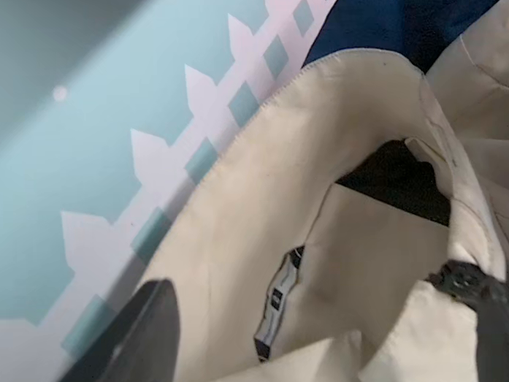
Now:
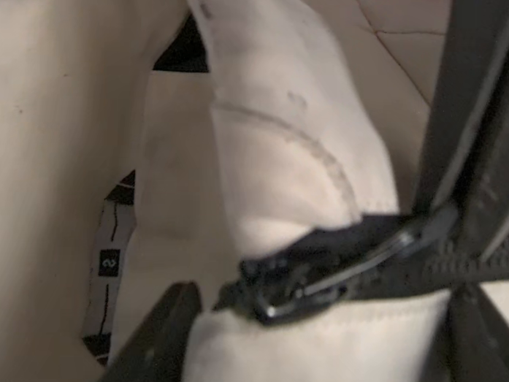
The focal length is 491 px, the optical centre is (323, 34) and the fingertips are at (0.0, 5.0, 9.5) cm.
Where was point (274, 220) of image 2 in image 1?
[465, 250]
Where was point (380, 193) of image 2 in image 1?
[500, 270]
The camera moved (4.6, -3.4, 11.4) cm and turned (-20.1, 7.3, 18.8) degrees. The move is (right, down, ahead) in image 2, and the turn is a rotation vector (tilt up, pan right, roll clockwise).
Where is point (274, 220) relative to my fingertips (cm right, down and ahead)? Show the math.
Same point in image 1: (465, 250)
Lens distortion: small, but non-square pixels can throw off triangulation
Depth ≈ 7.7 cm
Right of the camera ≈ -0.8 cm
Down from the camera ≈ 2.7 cm
Offset = (right, down, depth) - fingertips = (-0.8, 2.7, 7.7) - (0.0, 5.0, 9.5) = (-0.8, -2.3, -1.8) cm
Would the fingertips close on that exact spot? no
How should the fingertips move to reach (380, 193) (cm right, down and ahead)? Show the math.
Same point in image 1: (500, 270)
Lens distortion: small, but non-square pixels can throw off triangulation
Depth ≈ 8.6 cm
Right of the camera ≈ 1.0 cm
Down from the camera ≈ 2.6 cm
Offset = (right, down, depth) - fingertips = (1.0, 2.6, 8.6) - (0.0, 5.0, 9.5) = (1.0, -2.4, -0.9) cm
Would the fingertips close on that exact spot? no
